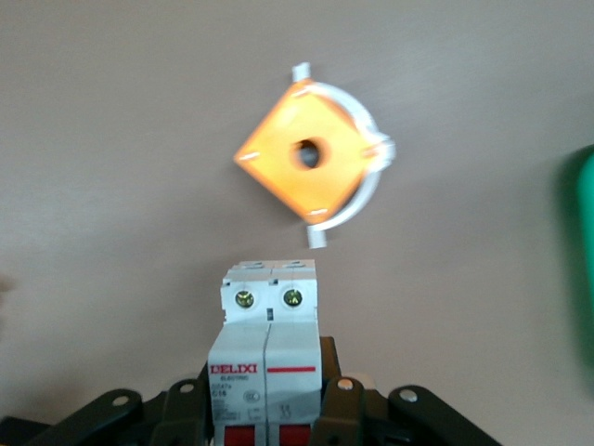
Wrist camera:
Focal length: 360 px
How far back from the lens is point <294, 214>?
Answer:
32.6 centimeters.
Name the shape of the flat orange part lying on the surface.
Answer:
It is a square with a round hole in the middle, turned so that it looks like a diamond.
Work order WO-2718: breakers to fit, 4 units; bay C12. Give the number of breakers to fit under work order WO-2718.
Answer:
The work order calls for 4 units.
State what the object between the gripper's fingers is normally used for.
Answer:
It is used to cut off an electrical circuit when there is an overload or short circuit.
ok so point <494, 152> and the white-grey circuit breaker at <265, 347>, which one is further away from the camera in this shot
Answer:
Point <494, 152>.
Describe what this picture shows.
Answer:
A black gripper holds a white circuit breaker over a plain grey surface, with an orange and white object lying ahead and part of a teal object at the right edge.
